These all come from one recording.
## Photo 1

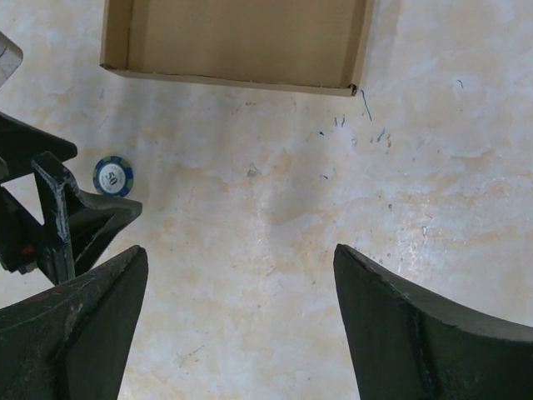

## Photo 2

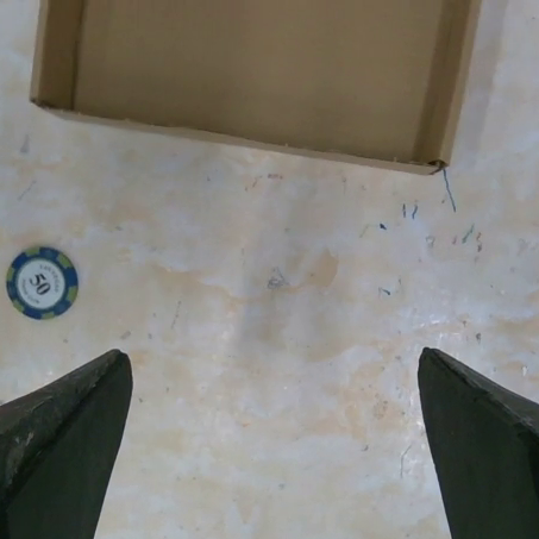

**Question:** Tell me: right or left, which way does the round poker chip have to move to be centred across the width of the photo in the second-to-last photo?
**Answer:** right

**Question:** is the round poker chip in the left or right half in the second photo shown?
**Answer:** left

